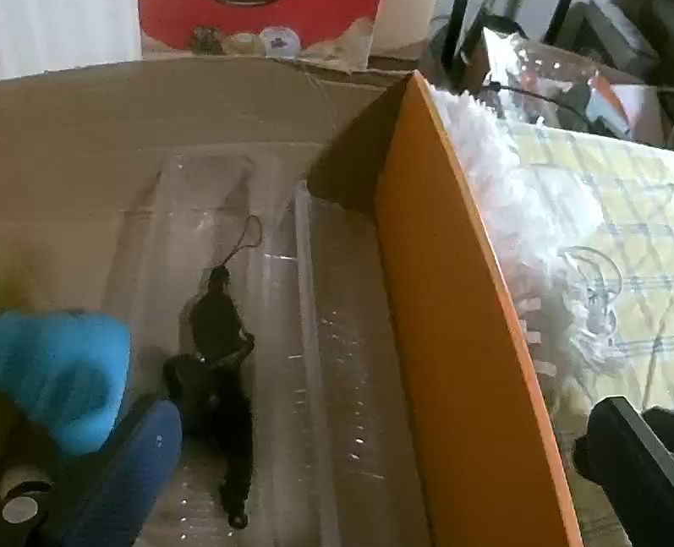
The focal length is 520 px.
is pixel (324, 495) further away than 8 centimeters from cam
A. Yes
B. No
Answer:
A
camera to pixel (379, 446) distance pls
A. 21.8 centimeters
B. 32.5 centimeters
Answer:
A
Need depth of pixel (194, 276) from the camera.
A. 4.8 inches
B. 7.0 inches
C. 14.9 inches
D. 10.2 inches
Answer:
D
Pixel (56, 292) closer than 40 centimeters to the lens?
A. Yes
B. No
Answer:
A
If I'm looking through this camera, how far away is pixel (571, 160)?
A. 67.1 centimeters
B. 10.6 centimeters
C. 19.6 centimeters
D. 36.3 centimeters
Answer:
D
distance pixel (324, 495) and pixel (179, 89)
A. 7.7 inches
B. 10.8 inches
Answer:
A
